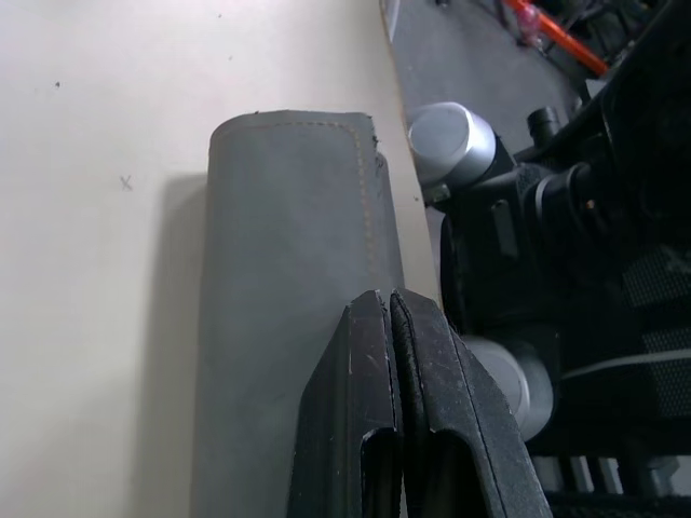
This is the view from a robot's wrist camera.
The nearer to the camera, of the spot at pixel (147, 145) and the spot at pixel (579, 180), is the spot at pixel (147, 145).
Along the camera's viewing axis, the spot at pixel (150, 412) is 11.4 centimetres out.
The estimated depth of the spot at pixel (285, 41) from the camera is 19.5 centimetres.
The spot at pixel (222, 240) is at a depth of 11.0 centimetres.
Looking at the spot at pixel (455, 247) and the spot at pixel (391, 45), the camera sits closer to the spot at pixel (391, 45).
